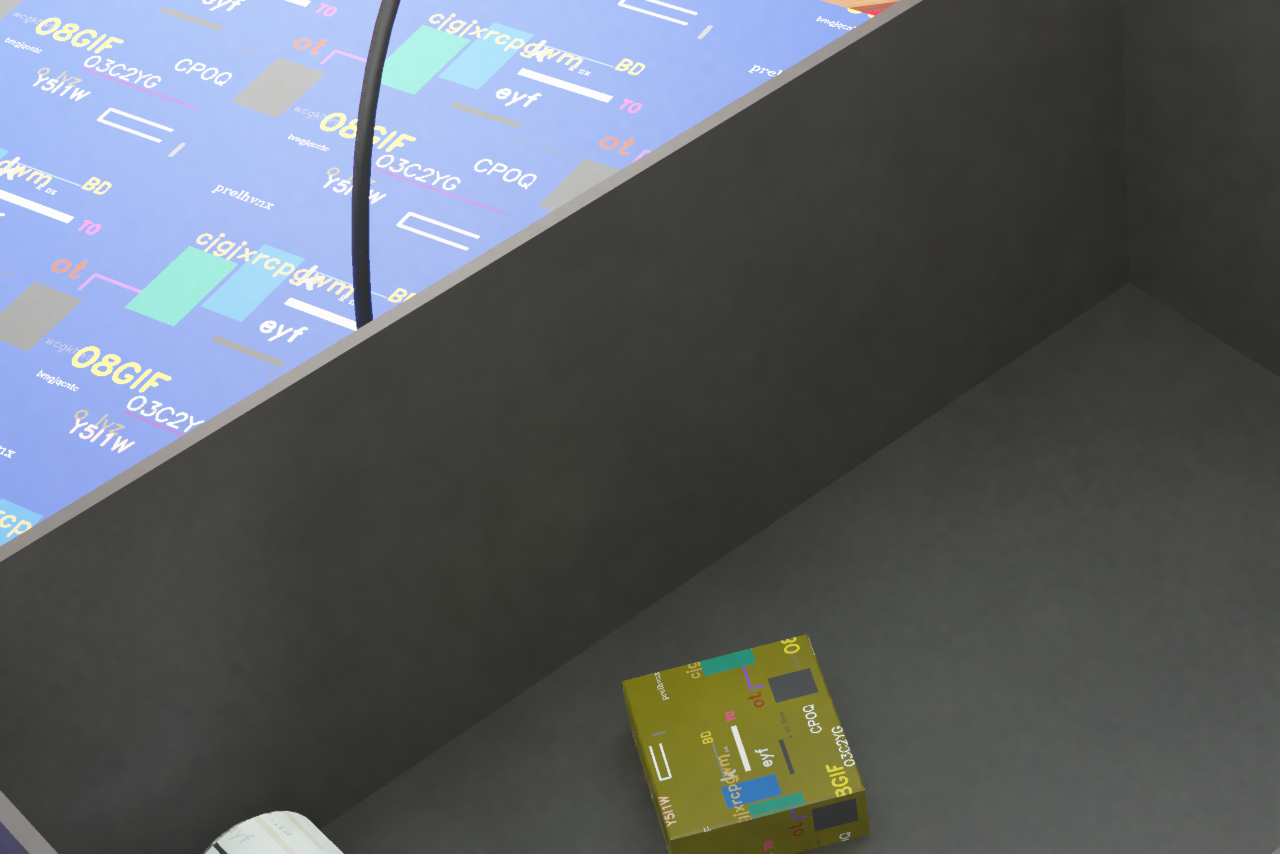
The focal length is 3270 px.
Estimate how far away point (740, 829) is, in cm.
124.6
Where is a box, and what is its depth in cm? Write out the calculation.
Pixel: (747, 753)
Opposite edges: (648, 782), (843, 732)
Size in pixels = √((843 − 648)² + (782 − 732)²) = 201 px
Physical size ≈ 7.8 cm
Depth = focal length × physical size / size in pixels = 3270 × 7.8 / 201 = 126.9 cm
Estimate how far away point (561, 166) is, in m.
1.59
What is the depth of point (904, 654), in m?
1.33
